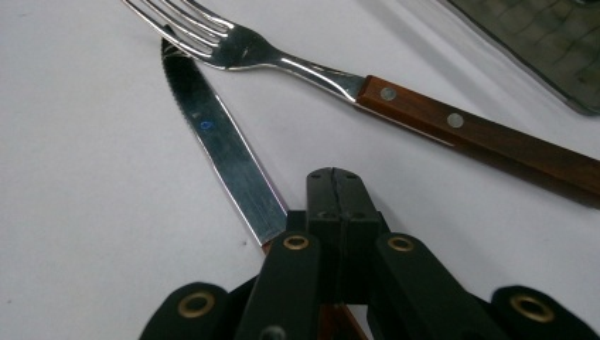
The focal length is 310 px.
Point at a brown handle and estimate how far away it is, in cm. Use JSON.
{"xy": [552, 166], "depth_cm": 11.0}
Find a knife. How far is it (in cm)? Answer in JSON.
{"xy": [244, 180], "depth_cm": 11.4}
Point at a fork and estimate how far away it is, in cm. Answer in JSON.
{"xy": [217, 41], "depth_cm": 13.3}
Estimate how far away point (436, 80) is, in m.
0.130
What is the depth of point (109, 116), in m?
0.122
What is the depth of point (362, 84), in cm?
12.3
